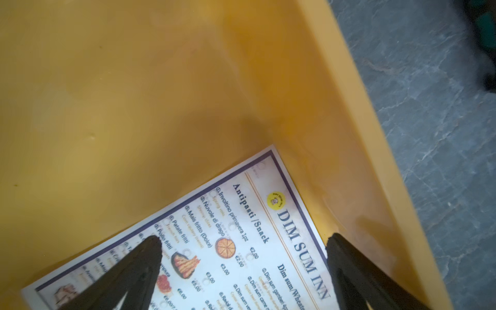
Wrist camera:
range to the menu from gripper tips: 0.041 m.
